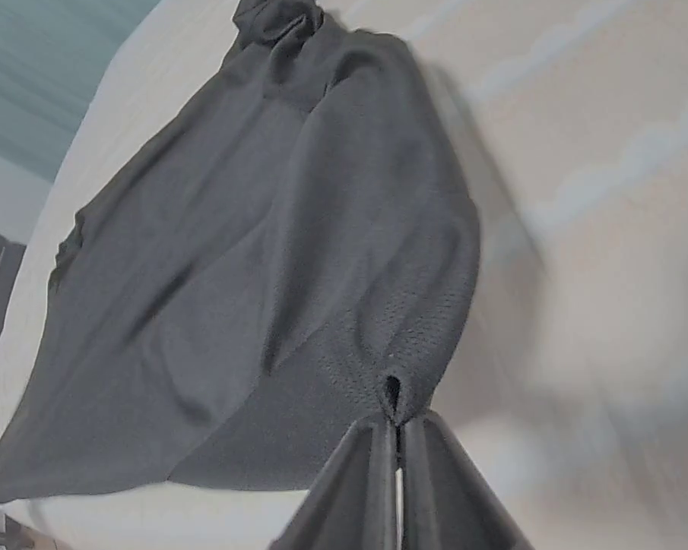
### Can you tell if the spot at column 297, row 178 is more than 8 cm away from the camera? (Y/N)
Y

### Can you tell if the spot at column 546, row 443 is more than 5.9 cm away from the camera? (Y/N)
Y

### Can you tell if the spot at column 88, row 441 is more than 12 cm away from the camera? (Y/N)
Y

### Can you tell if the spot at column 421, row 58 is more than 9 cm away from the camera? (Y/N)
Y

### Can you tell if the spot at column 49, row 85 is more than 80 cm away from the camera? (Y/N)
Y

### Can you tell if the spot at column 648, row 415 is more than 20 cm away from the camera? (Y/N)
N

